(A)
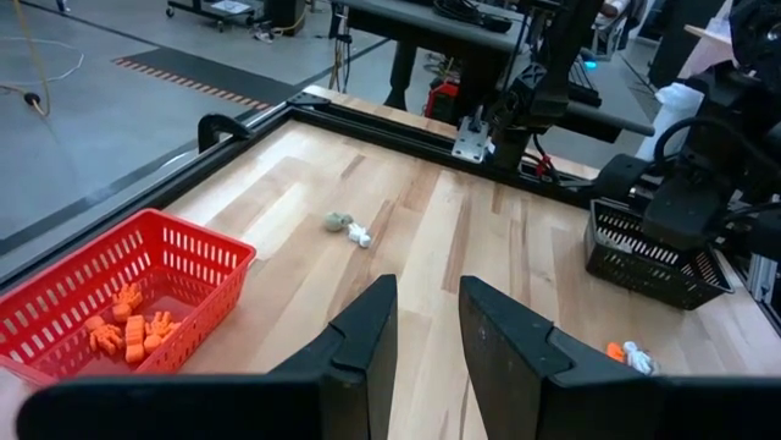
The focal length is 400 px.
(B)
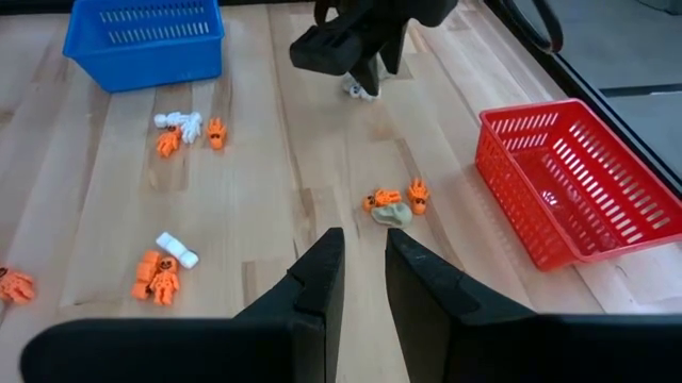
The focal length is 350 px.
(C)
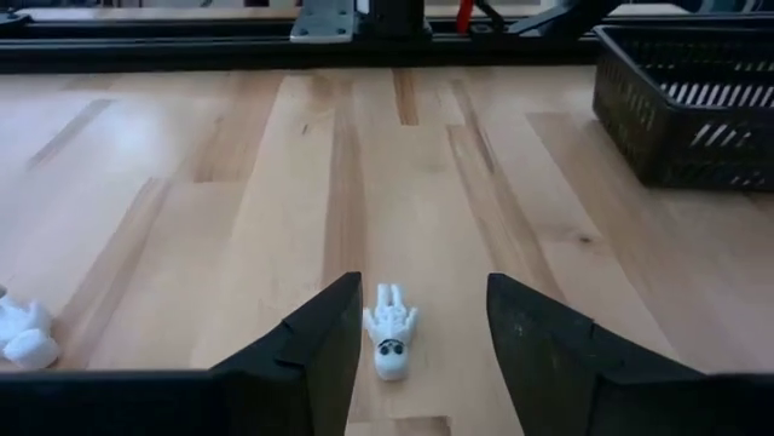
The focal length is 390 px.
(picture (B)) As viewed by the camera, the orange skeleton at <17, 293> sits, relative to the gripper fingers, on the left.
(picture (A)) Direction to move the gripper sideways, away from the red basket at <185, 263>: right.
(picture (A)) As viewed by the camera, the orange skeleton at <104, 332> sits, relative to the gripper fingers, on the left.
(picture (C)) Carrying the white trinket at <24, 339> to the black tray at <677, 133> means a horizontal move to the right in the frame.
